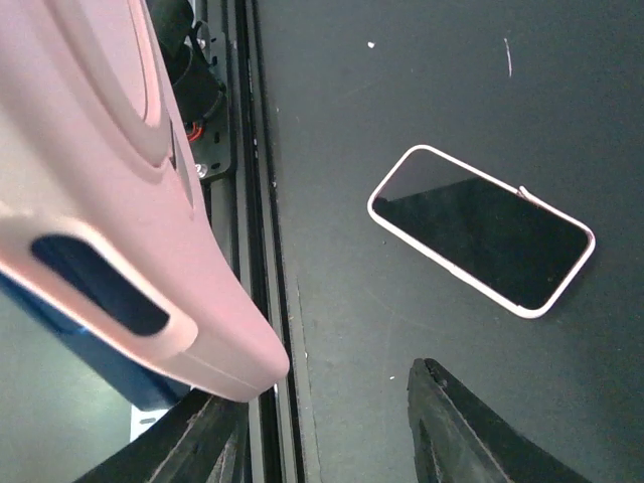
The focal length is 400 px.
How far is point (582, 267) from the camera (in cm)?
26.3
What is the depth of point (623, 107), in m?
0.288
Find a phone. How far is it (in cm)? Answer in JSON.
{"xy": [510, 246], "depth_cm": 27.6}
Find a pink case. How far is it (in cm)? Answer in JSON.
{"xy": [61, 185], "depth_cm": 3.6}
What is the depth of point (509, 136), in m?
0.312
